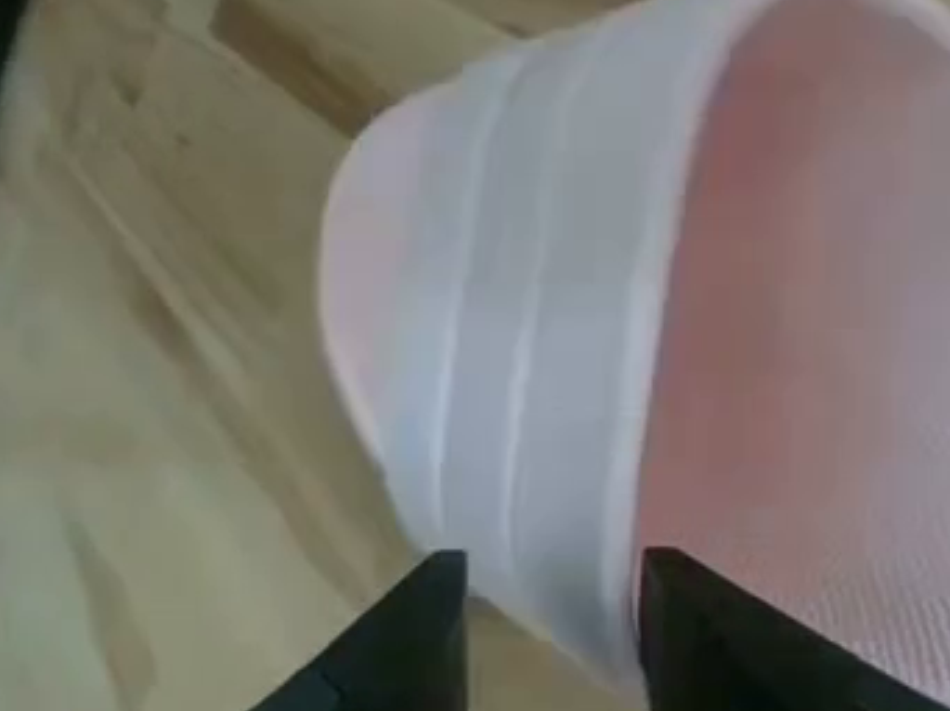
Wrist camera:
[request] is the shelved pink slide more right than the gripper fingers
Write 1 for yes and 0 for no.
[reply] 1
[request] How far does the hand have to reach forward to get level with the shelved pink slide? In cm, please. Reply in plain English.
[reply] Along the gripper's pointing direction, the shelved pink slide lies ahead of the fingertips by 5.0cm.
